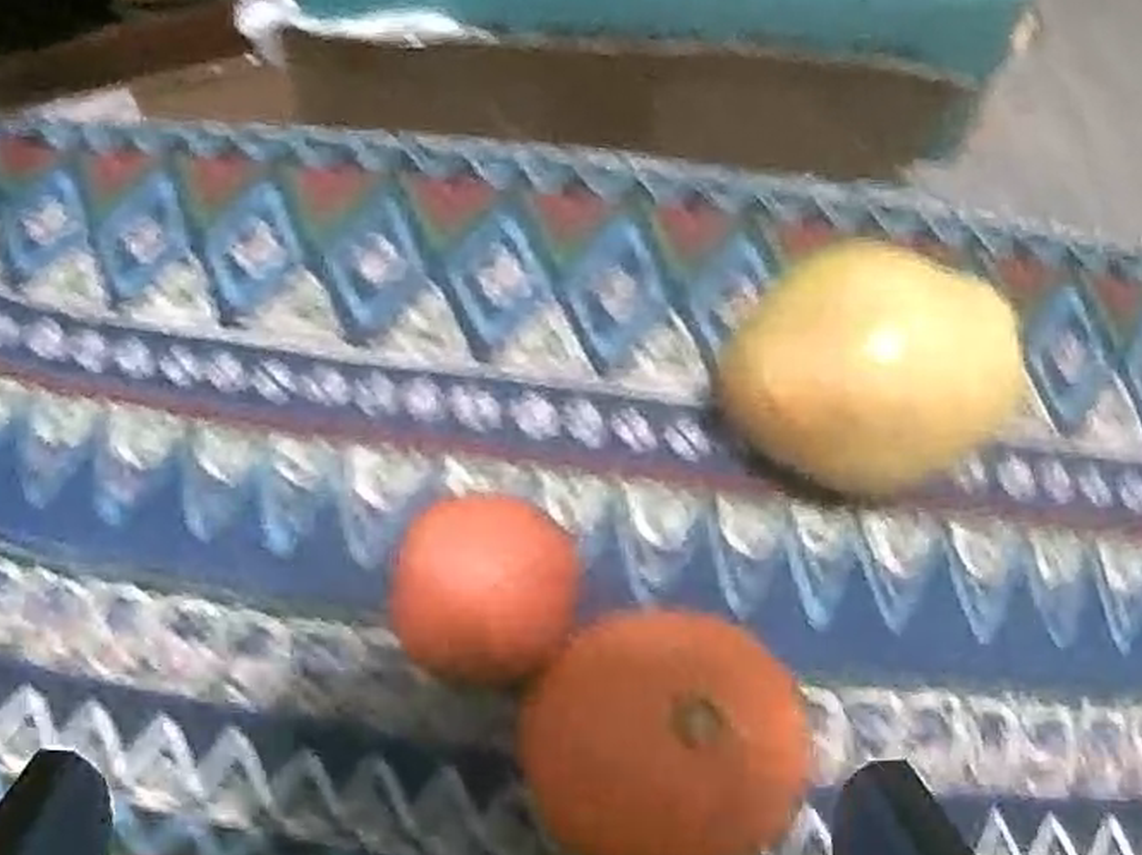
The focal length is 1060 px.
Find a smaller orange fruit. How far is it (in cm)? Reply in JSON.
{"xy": [479, 572], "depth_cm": 23.5}
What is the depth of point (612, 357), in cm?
29.7
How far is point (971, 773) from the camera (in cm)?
25.0
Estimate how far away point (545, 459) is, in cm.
28.8
